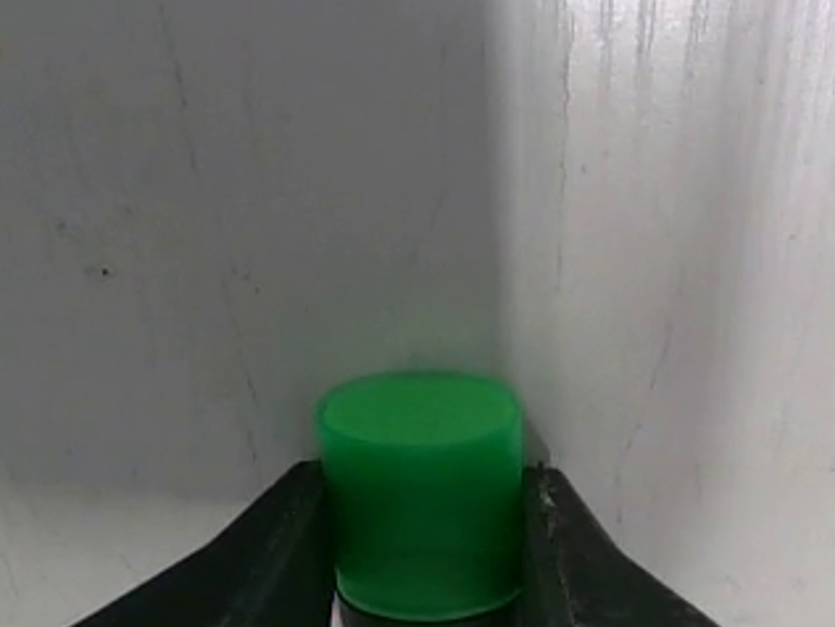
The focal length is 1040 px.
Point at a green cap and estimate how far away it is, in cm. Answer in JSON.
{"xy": [422, 449], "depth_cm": 12.7}
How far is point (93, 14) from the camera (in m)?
0.11
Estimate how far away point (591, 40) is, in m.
0.12
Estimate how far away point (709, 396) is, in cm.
14.6
